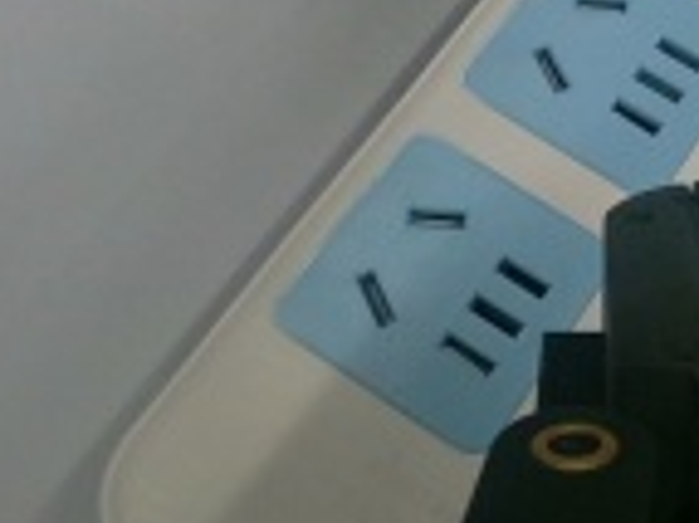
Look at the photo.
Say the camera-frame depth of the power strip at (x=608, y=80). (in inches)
5.9 in.
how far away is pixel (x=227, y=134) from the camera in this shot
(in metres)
0.188 m.
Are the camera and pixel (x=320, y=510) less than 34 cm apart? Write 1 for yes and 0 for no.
1
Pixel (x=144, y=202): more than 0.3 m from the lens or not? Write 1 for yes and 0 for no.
0
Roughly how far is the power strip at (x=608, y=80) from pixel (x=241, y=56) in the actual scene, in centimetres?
7.1 cm.
